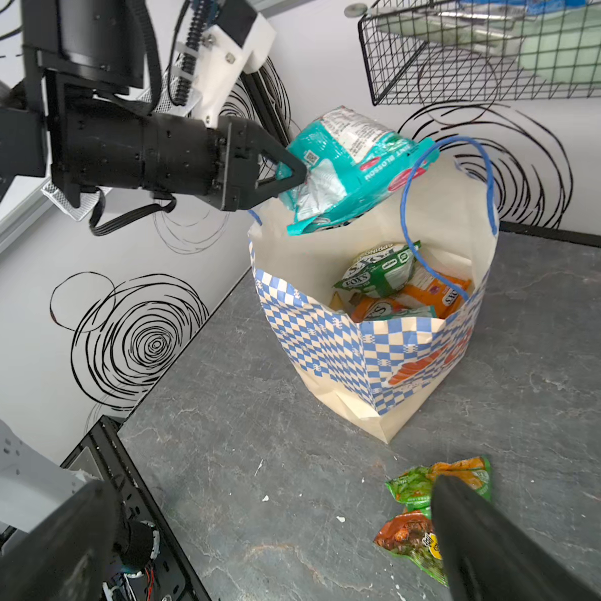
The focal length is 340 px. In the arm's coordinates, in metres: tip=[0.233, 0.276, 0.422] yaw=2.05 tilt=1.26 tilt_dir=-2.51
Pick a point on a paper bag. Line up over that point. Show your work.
Paper bag: at (350, 356)
Spot straight below the gripper: (431, 600)
Gap right in the picture ~ -0.004 m
Gap up in the picture ~ 0.176 m
Picture right, in the arm's axes = (cos(yaw), sin(yaw)) = (cos(2.05), sin(2.05)) = (-0.461, 0.887)
Picture up, in the arm's axes = (-sin(yaw), cos(yaw)) = (-0.887, -0.461)
Move = gap right * picture right + gap up * picture up = -0.004 * (-0.461, 0.887) + 0.176 * (-0.887, -0.461) = (-0.154, -0.085) m
Goal = tip + move = (0.233, 0.276) + (-0.154, -0.085) = (0.079, 0.191) m
Distance to move = sqrt((-0.154)**2 + (-0.085)**2) = 0.176 m
Lined up already (within 0.02 m)? 0.176 >= 0.02, so no
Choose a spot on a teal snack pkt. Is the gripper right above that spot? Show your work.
Teal snack pkt: at (355, 161)
Spot straight below the gripper: (431, 600)
Gap right in the picture ~ 0.056 m (measured in the arm's xy plane; from this camera angle, the point appears left of the landing spot)
Gap up in the picture ~ 0.250 m
Picture right, in the arm's axes = (cos(yaw), sin(yaw)) = (cos(2.05), sin(2.05)) = (-0.461, 0.887)
Picture up, in the arm's axes = (-sin(yaw), cos(yaw)) = (-0.887, -0.461)
Move = gap right * picture right + gap up * picture up = 0.056 * (-0.461, 0.887) + 0.250 * (-0.887, -0.461) = (-0.248, -0.066) m
Goal = tip + move = (0.233, 0.276) + (-0.248, -0.066) = (-0.015, 0.210) m
Distance to move = sqrt((-0.248)**2 + (-0.066)**2) = 0.257 m
Lined up (within 0.02 m)? 0.257 >= 0.02, so no
